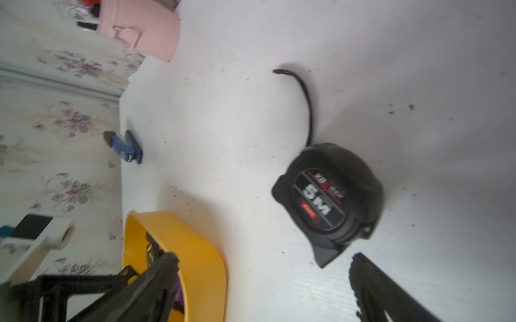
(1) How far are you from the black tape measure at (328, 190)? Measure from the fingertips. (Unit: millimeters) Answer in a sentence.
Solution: Distance from the claw tips to the black tape measure at (328, 190) is estimated at 61 mm.
